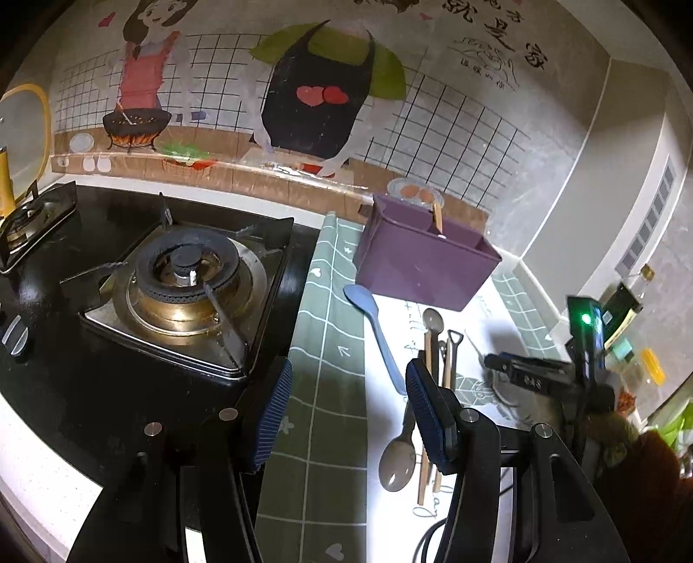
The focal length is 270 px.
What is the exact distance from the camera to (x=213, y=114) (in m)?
0.357

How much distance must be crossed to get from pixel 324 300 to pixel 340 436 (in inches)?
5.77

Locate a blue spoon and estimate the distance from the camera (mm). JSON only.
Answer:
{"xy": [375, 329], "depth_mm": 302}

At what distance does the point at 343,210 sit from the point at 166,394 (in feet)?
1.352

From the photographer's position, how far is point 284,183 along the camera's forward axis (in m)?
0.444

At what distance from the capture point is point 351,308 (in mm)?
314

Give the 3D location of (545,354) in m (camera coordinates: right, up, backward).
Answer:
(0.354, -0.111, -0.374)

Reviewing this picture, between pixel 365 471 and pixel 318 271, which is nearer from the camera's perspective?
pixel 365 471

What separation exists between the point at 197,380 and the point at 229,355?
0.037 metres

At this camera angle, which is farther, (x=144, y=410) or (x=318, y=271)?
(x=318, y=271)

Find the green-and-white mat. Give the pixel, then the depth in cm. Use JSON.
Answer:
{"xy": [329, 312], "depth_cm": 28.4}

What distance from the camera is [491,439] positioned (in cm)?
6.0

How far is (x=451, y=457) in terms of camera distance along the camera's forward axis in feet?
0.207

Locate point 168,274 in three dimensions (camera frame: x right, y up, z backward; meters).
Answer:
(-0.179, 0.018, -0.223)

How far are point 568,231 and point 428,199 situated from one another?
1.048ft

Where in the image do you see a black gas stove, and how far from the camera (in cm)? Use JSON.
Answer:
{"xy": [173, 282], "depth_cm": 22.3}

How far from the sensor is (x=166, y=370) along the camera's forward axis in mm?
180

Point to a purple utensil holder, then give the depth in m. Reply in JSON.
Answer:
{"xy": [425, 260], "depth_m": 0.317}

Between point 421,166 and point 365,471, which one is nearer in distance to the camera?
point 365,471

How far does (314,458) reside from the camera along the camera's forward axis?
17.0 centimetres

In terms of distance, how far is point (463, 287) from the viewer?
0.351m

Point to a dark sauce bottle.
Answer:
(624, 308)
